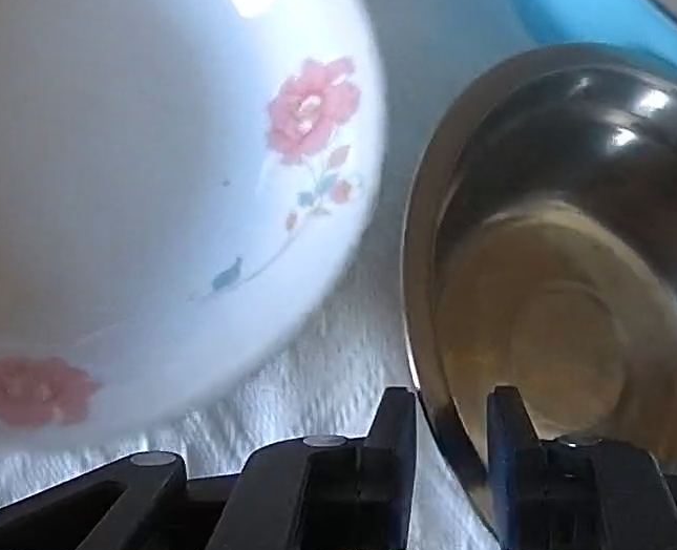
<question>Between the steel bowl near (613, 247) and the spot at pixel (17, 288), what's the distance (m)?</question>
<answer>Close to 0.188 m.</answer>
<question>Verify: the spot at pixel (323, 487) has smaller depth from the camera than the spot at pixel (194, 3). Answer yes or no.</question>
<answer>Yes</answer>
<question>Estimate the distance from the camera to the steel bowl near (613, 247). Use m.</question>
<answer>0.257 m, roughly.</answer>
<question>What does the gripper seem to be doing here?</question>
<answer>Reaching to grasp a metal bowl's rim</answer>
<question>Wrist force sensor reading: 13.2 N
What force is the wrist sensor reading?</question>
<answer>The wrist force sensor reads 13.2 N.</answer>
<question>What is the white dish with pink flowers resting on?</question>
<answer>A white, textured cloth-like surface</answer>
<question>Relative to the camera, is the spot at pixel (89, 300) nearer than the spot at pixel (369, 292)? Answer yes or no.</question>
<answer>Yes</answer>
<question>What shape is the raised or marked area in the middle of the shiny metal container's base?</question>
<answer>It is round, like a circle.</answer>
